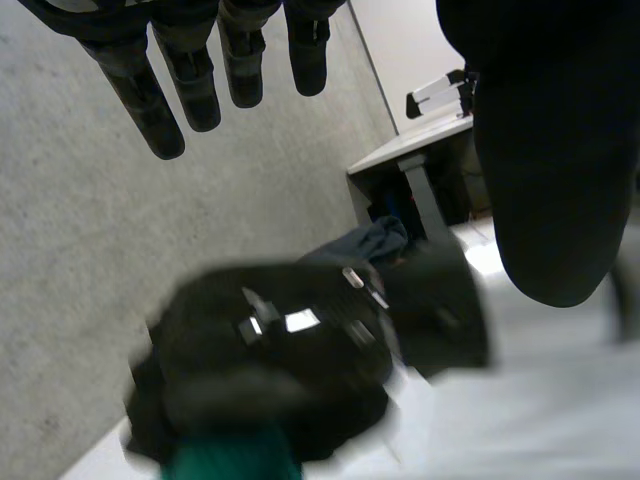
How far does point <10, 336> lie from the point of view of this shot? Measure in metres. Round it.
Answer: Somewhere near 0.6 m.
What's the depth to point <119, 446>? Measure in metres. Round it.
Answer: About 0.6 m.
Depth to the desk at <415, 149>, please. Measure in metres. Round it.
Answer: The camera is 1.7 m from the desk at <415, 149>.
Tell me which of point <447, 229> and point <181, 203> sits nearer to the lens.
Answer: Looks like point <181, 203>.
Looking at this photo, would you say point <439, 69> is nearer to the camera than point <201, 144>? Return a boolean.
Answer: False
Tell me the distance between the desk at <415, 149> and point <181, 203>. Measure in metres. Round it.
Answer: Around 1.1 m.
